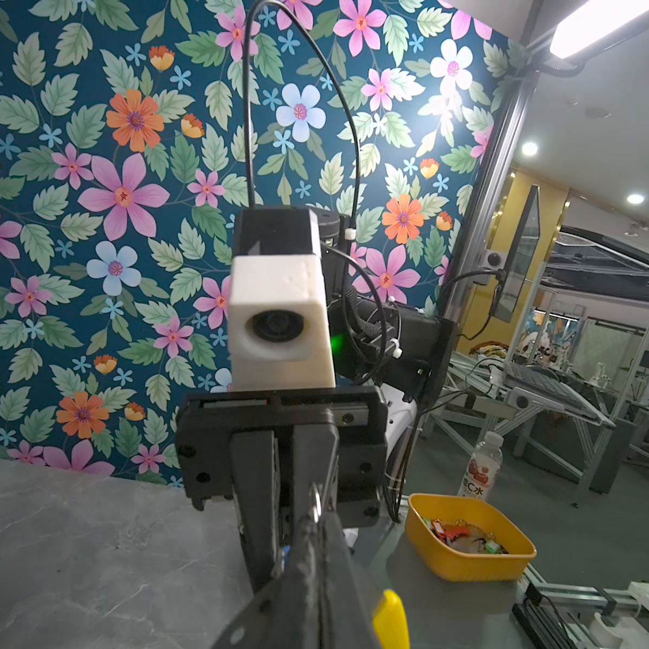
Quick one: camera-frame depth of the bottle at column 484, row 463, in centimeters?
I'd estimate 86.6 cm.
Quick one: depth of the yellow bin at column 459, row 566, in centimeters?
I'd estimate 63.7 cm.
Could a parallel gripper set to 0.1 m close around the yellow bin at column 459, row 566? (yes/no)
No.
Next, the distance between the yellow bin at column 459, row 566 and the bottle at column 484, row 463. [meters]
Roughly 0.287 m in a straight line.
